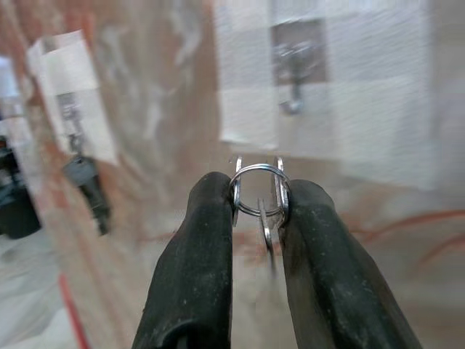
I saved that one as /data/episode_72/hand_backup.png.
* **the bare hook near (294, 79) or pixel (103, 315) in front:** bare hook near (294, 79)
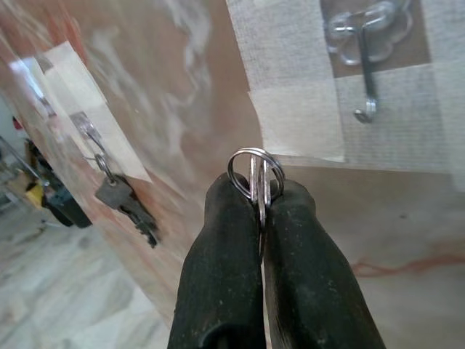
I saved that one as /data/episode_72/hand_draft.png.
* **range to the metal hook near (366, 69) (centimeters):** 8.4
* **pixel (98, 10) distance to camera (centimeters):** 14.2
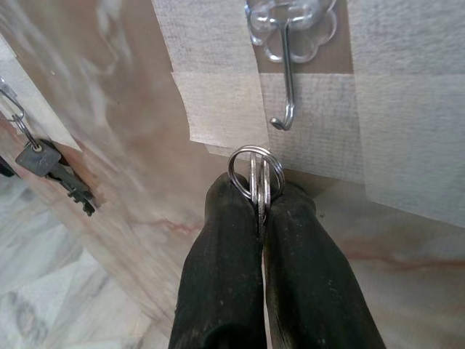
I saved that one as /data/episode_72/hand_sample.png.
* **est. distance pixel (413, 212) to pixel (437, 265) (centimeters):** 2.4
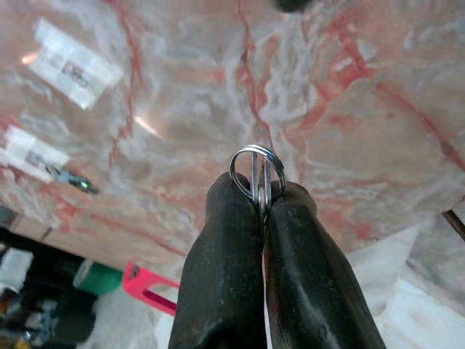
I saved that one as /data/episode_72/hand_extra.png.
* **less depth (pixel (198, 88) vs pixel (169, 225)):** pixel (198, 88)
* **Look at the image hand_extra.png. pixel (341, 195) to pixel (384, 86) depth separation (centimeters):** 15.1
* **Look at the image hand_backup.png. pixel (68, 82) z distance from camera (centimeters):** 24.5
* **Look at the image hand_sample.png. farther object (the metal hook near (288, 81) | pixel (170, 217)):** pixel (170, 217)
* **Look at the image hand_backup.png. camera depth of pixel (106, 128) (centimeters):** 23.3
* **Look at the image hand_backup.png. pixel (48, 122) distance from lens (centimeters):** 29.6
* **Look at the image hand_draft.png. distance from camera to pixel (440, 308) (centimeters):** 11.9
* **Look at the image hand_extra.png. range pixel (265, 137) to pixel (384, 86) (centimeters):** 18.7
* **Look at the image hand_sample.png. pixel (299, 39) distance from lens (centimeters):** 6.9
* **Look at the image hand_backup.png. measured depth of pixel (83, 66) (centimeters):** 22.4
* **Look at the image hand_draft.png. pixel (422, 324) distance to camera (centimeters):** 13.0
